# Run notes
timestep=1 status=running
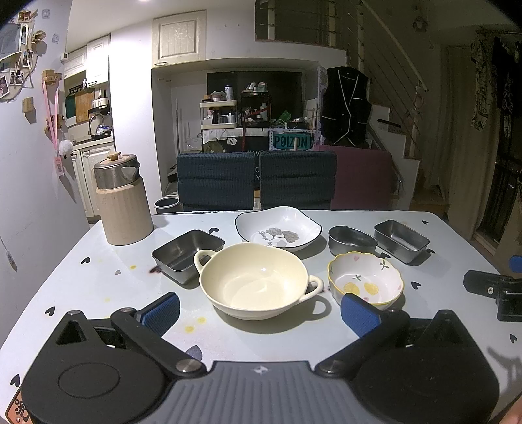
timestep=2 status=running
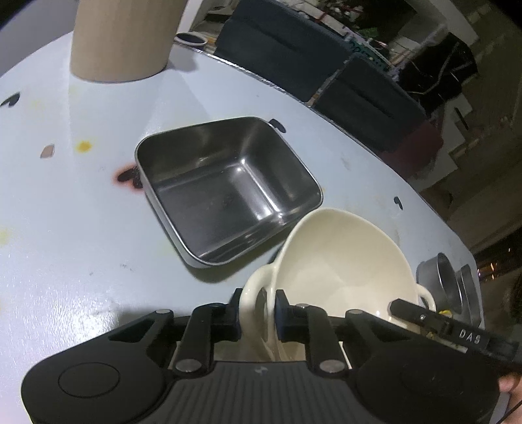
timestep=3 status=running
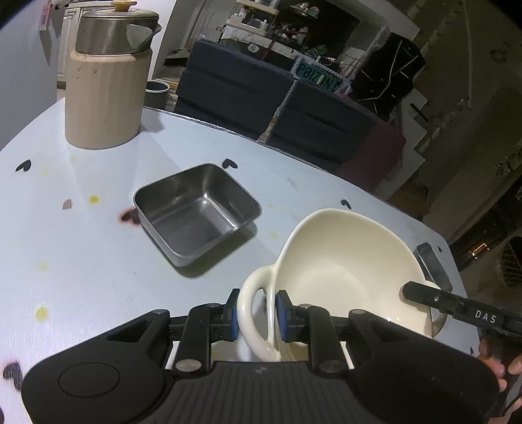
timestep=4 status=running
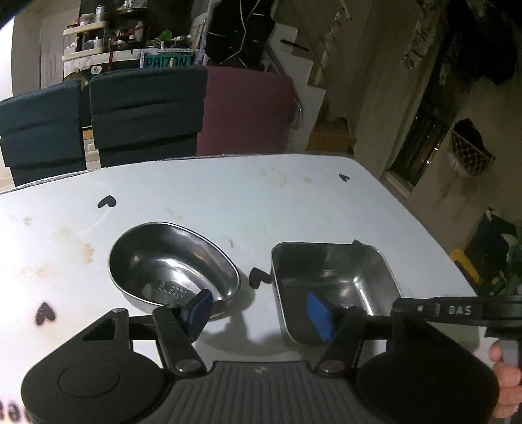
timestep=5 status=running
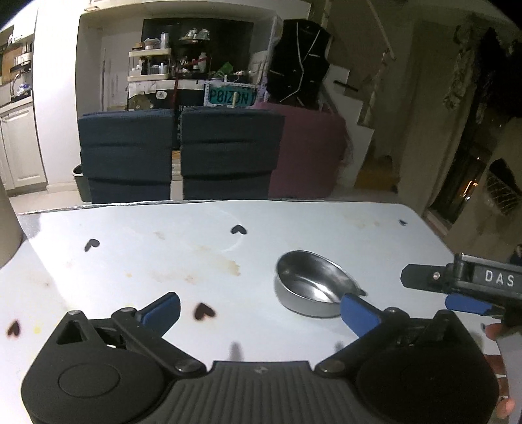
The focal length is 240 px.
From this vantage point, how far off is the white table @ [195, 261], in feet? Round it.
The camera is 1 ft from the white table @ [195, 261].
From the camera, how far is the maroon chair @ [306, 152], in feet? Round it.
About 5 ft from the camera.
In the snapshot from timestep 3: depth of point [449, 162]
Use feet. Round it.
Somewhere near 6 ft.
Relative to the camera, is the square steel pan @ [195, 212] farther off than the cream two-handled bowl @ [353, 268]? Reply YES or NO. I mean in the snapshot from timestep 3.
YES
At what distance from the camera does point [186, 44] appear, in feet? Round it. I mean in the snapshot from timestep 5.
Maybe 4 ft.
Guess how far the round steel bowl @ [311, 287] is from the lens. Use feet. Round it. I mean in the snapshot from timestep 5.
1 ft or so.
